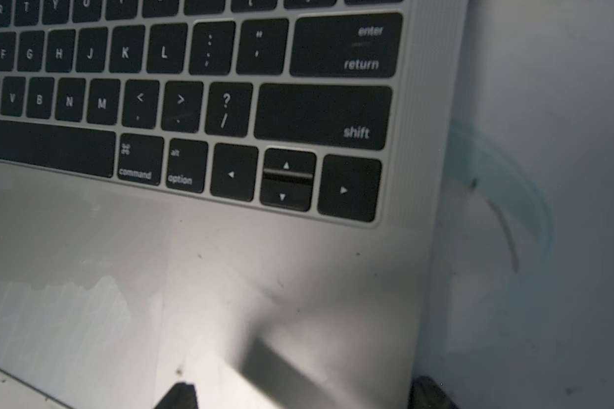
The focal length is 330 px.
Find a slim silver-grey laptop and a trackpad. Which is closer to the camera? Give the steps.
Slim silver-grey laptop: pixel (167, 75), depth ≈ 12.3 cm
Trackpad: pixel (58, 243), depth ≈ 14.7 cm
Compare the depths: 12.3 < 14.7
Answer: slim silver-grey laptop
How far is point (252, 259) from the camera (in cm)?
11.0
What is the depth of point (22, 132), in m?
0.155
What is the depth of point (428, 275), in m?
0.093
